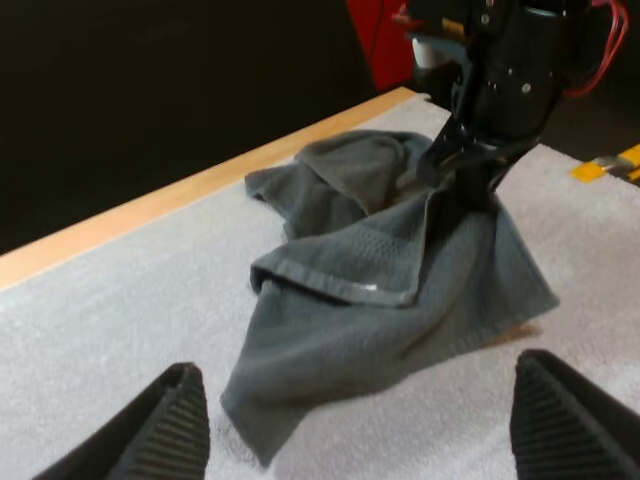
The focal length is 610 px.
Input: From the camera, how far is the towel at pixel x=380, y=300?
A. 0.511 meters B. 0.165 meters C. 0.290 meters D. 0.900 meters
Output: A
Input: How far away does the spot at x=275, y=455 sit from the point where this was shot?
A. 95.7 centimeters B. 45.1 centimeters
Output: B
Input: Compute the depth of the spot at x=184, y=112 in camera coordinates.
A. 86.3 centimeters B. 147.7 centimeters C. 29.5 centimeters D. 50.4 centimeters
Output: A
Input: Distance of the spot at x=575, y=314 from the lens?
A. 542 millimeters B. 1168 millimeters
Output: A
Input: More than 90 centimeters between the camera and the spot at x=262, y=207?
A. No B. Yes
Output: A
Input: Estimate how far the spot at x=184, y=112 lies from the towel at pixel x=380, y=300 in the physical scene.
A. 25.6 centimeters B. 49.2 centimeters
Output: B
